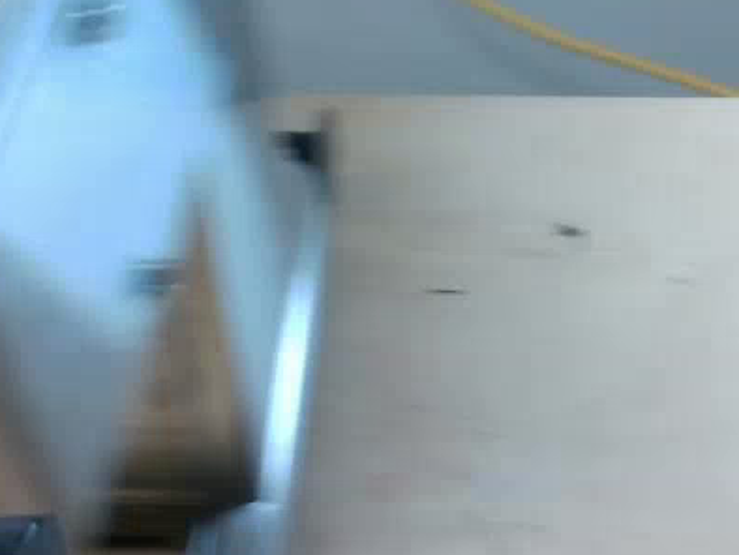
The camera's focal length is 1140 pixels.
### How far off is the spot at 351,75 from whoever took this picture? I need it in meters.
Its depth is about 1.183 meters.

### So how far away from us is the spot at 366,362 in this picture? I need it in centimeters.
Roughly 52.9 centimeters.

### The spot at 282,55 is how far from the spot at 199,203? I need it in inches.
It's about 33.9 inches.

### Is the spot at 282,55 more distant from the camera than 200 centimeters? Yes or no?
No

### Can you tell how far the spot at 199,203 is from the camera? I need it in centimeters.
It's about 32.8 centimeters away.

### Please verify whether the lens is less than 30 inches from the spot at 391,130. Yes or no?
Yes

